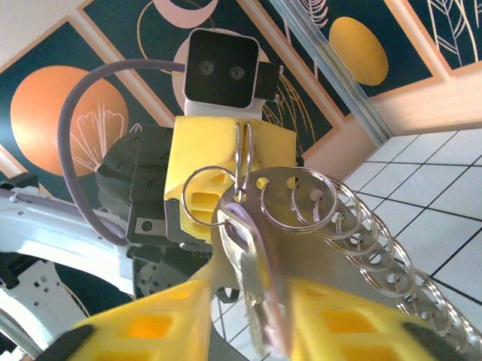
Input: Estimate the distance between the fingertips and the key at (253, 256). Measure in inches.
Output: 0.5
